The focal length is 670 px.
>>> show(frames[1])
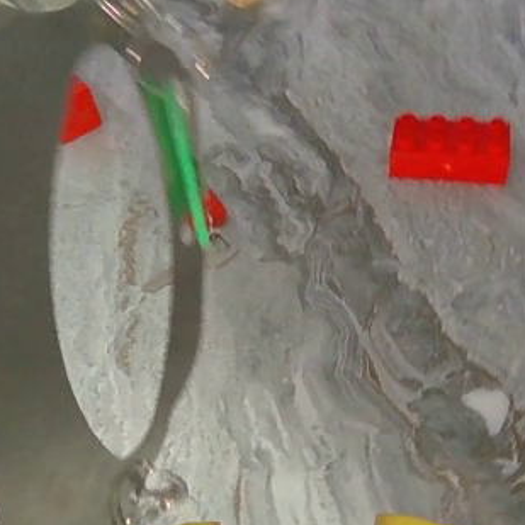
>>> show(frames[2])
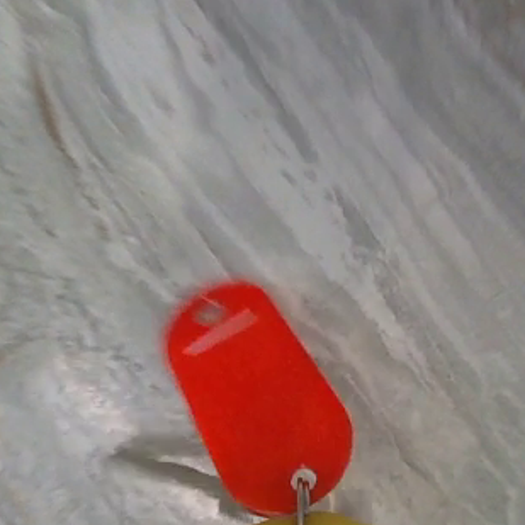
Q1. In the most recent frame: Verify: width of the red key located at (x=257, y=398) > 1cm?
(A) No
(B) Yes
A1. B

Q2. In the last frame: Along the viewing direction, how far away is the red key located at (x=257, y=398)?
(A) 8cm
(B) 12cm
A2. B

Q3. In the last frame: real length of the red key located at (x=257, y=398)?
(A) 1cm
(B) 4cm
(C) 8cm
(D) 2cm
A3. B

